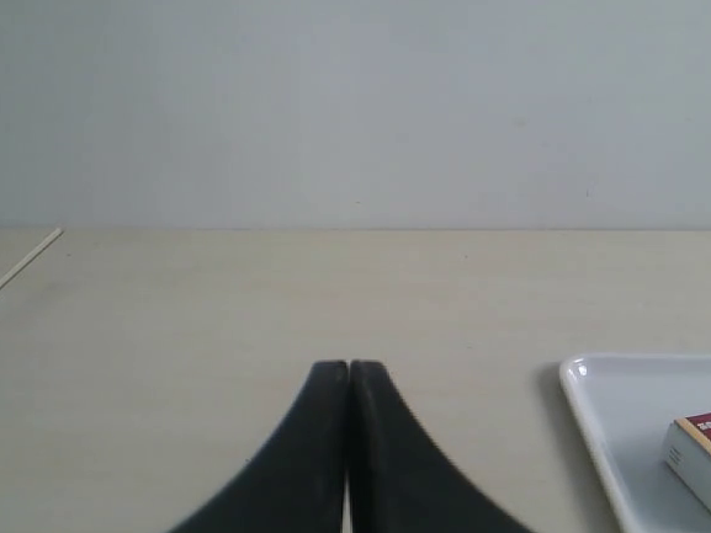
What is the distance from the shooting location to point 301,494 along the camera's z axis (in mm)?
73

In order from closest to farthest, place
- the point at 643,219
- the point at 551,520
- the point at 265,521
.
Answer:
the point at 265,521 < the point at 551,520 < the point at 643,219

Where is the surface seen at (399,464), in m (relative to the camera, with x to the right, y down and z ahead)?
(0.006, 0.026, 0.081)

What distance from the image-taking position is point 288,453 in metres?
0.083

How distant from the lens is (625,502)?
358 mm

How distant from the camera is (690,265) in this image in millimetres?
627

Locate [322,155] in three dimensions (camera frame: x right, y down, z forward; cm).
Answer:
(-3.8, -12.6, 68.4)

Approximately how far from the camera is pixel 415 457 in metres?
0.083

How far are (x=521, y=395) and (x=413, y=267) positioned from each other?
8.48 inches

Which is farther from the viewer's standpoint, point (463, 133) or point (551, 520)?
point (463, 133)

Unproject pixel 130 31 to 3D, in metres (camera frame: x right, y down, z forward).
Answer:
(-0.231, -0.241, 0.615)

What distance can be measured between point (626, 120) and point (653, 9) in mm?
112

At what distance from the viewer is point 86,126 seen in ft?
2.205

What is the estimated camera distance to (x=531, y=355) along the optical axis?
1.622ft

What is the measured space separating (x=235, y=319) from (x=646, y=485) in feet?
1.126

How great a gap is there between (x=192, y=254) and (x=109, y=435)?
0.284 meters

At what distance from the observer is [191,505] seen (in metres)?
0.369

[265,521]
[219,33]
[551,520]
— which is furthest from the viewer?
[219,33]

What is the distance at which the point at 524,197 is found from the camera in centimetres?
70.8

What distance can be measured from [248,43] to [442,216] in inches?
11.54

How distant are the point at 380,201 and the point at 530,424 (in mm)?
356

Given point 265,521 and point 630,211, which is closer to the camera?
point 265,521
